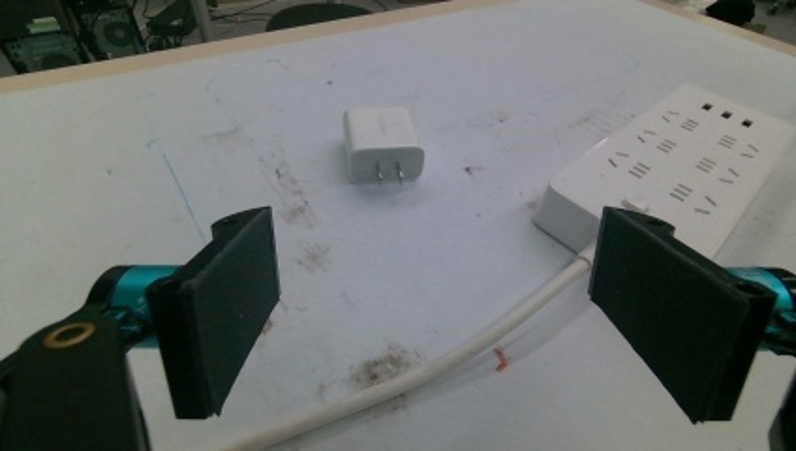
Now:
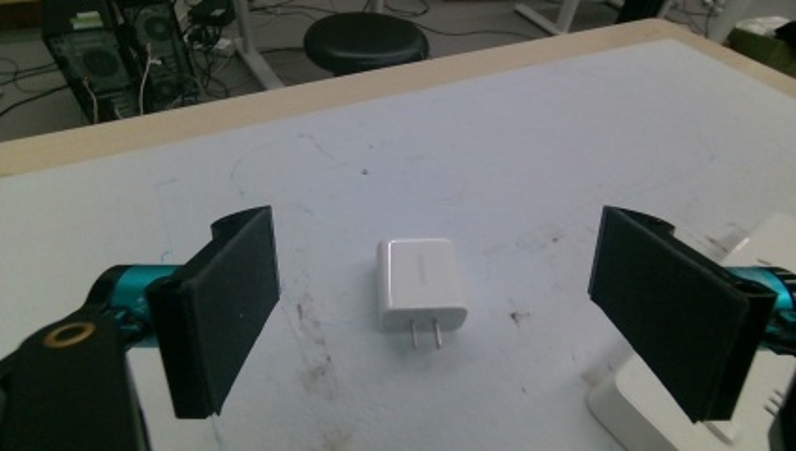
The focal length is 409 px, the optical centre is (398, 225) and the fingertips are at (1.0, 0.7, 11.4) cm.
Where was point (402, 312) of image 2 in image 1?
[367, 154]
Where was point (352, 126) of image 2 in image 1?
[315, 53]
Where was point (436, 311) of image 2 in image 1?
[397, 152]
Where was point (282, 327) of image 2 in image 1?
[264, 186]
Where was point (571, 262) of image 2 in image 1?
[516, 134]
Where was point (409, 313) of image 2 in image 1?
[373, 155]
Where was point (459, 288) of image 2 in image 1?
[415, 136]
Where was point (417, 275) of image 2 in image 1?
[379, 128]
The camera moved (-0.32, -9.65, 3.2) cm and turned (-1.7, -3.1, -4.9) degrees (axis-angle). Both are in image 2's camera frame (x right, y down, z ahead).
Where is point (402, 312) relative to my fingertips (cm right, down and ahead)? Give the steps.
Same point in image 1: (367, 154)
Lens distortion: small
With the camera's turn undone = (367, 154) rotated by (1.7, 3.1, 4.9) degrees = (396, 140)
Parallax in y = 140 - 312 = -172 px
Pixels from centre = 140 - 225 = -85 px
Depth = (focal length * move down - pixels from centre * move ahead) / parallax = (409 * (-9.65) - (-85) * 3.2) / (-172) = (-3946.85 - (-272)) / (-172) = -3674.85 / (-172) = 21.4 cm
Right of the camera = (x - centre x) * depth / focal length = (402 - 398) * 21.4 / 409 = 0.2 cm
Down from the camera = (y - centre y) * depth / focal length = (312 - 225) * 21.4 / 409 = 4.6 cm
From the fingertips = (right, down, depth) - fingertips = (0.2, 4.6, 21.4) - (1.0, 0.7, 11.4) = (-0.8, 3.9, 10.0) cm
Between the fingers? no
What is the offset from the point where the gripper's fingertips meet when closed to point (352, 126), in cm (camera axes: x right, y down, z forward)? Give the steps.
Same point in image 1: (315, 53)
Lens distortion: small
With the camera's turn undone = (315, 53) rotated by (1.7, 3.1, 4.9) degrees = (352, 35)
Parallax in y = 35 - 126 = -91 px
Pixels from centre = 35 - 225 = -190 px
Depth = (focal length * move down - pixels from centre * move ahead) / parallax = (409 * (-9.65) - (-190) * 3.2) / (-91) = (-3946.85 - (-608)) / (-91) = -3338.85 / (-91) = 36.7 cm
Right of the camera = (x - centre x) * depth / focal length = (352 - 398) * 36.7 / 409 = -4.1 cm
Down from the camera = (y - centre y) * depth / focal length = (126 - 225) * 36.7 / 409 = -8.9 cm
From the fingertips = (right, down, depth) - fingertips = (-4.1, -8.9, 36.7) - (1.0, 0.7, 11.4) = (-5.1, -9.6, 25.3) cm
Between the fingers? no
